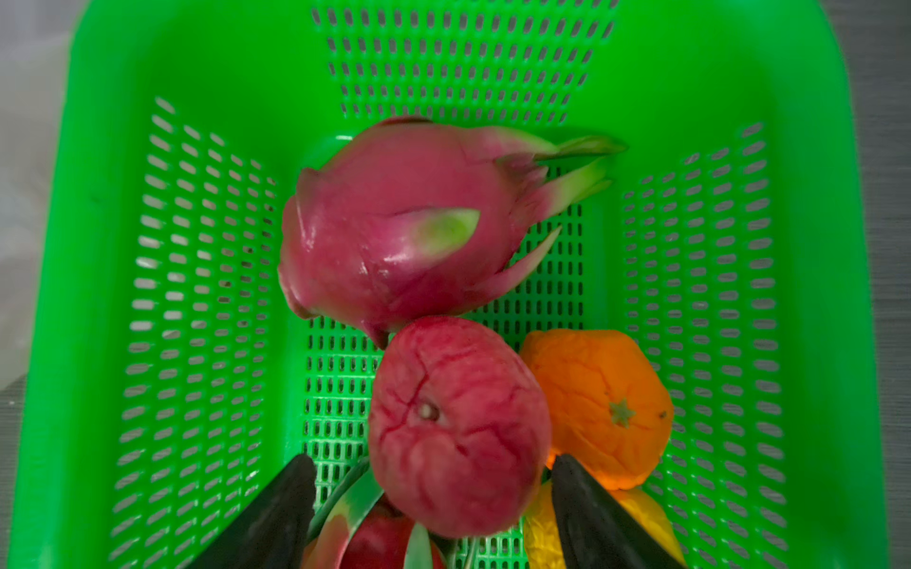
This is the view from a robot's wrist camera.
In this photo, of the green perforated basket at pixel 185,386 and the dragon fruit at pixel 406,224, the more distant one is the green perforated basket.
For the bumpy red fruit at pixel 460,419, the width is 5.2 centimetres.
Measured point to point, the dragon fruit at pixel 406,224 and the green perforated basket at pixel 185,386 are 11.4 centimetres apart.
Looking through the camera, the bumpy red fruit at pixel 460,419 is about 8.5 centimetres away.
